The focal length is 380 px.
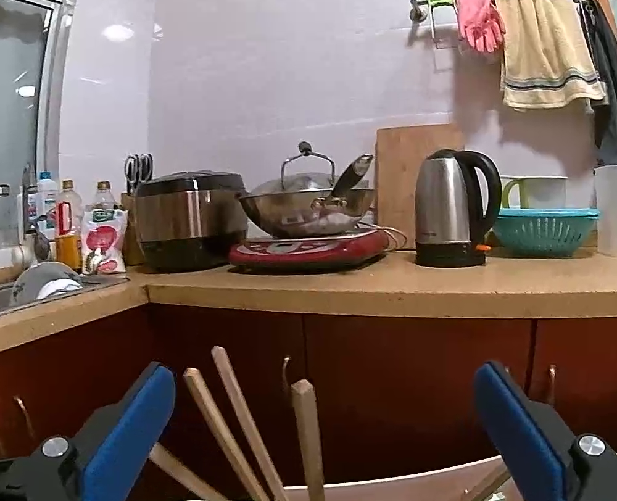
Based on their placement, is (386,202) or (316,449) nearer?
(316,449)

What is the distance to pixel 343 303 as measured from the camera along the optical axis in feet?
1.889

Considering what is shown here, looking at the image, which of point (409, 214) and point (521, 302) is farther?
point (409, 214)

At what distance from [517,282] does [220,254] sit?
0.668m

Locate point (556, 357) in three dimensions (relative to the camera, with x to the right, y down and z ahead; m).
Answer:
(0.368, 0.158, 0.464)

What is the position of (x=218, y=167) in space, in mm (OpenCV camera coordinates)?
(-329, -302, 1337)

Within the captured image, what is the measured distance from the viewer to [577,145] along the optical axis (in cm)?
86.1

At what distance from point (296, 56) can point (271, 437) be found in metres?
1.137

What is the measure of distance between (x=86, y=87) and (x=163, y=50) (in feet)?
1.357

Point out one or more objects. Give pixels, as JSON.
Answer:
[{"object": "thick stick", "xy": [310, 471]}]

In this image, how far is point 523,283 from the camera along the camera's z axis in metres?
0.522

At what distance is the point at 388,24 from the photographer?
1041 millimetres

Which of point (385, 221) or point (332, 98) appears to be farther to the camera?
point (332, 98)

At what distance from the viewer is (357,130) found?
1125 millimetres

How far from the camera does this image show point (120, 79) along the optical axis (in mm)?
1302

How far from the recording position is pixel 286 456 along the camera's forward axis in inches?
26.57

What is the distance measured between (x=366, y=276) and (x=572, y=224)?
46.5cm

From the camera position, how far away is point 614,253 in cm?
67.8
